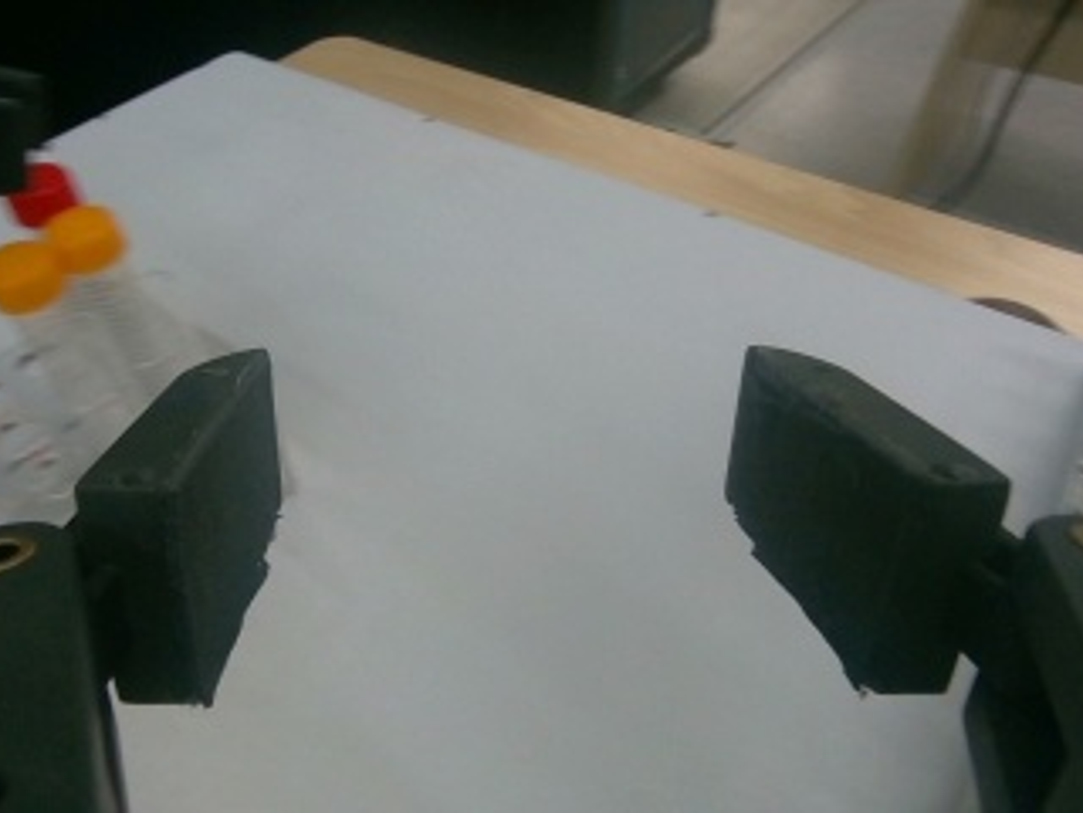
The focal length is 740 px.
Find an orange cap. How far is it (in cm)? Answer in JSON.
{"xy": [21, 276], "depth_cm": 20.0}
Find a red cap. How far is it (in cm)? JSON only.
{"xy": [52, 194], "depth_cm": 21.9}
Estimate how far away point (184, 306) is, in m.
0.374
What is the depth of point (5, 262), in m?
0.202
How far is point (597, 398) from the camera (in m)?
0.319
